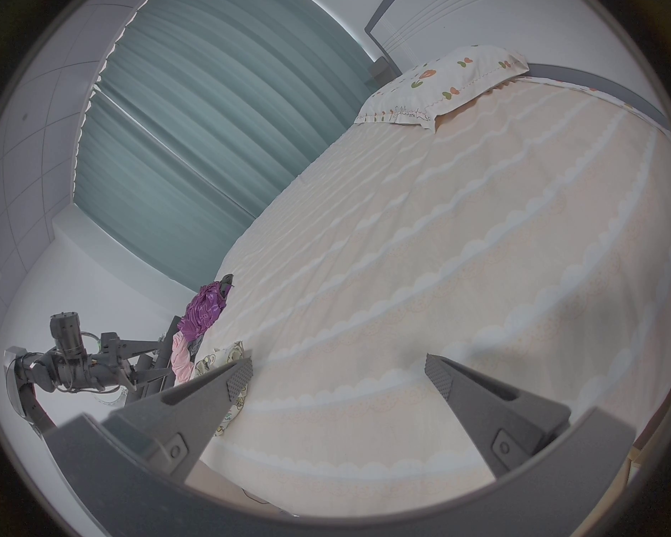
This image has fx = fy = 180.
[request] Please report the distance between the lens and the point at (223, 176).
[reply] 53.5 in
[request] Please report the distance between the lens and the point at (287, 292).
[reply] 13.9 in
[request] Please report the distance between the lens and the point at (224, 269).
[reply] 47.2 in
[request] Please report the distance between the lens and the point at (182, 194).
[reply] 54.3 in
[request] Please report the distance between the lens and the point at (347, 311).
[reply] 8.9 in
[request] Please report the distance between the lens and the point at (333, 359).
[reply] 7.8 in
